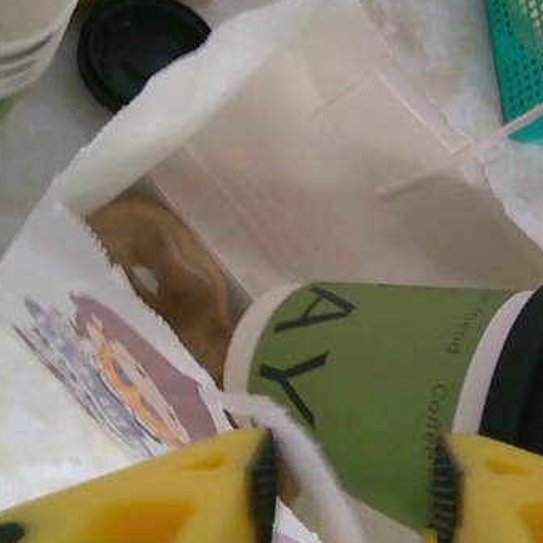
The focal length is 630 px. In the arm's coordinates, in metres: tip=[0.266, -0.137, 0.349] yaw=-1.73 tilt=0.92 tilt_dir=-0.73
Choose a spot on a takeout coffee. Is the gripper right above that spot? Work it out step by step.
Takeout coffee: at (394, 378)
Going straight down, the gripper lands at: (13, 421)
Gap right in the picture ~ 0.053 m
Gap up in the picture ~ 0.016 m
Picture right, in the arm's axes = (cos(yaw), sin(yaw)) = (cos(-1.73), sin(-1.73)) = (-0.159, -0.987)
Picture up, in the arm's axes = (-sin(yaw), cos(yaw)) = (0.987, -0.159)
Move = gap right * picture right + gap up * picture up = 0.053 * (-0.159, -0.987) + 0.016 * (0.987, -0.159) = (0.007, -0.055) m
Target = tip + move = (0.266, -0.137) + (0.007, -0.055) = (0.273, -0.192) m
Distance to move = sqrt(0.007**2 + (-0.055)**2) = 0.055 m
Lined up (within 0.02 m)? 0.055 >= 0.02, so no
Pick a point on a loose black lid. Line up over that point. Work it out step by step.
Loose black lid: at (138, 50)
Going straight down, the gripper lands at: (13, 421)
Gap right in the picture ~ 0.039 m
Gap up in the picture ~ 0.240 m
Picture right, in the arm's axes = (cos(yaw), sin(yaw)) = (cos(-1.73), sin(-1.73)) = (-0.159, -0.987)
Picture up, in the arm's axes = (-sin(yaw), cos(yaw)) = (0.987, -0.159)
Move = gap right * picture right + gap up * picture up = 0.039 * (-0.159, -0.987) + 0.240 * (0.987, -0.159) = (0.231, -0.077) m
Target = tip + move = (0.266, -0.137) + (0.231, -0.077) = (0.497, -0.214) m
Distance to move = sqrt(0.231**2 + (-0.077)**2) = 0.243 m
Lined up to begin with (within 0.02 m)? 0.243 >= 0.02, so no
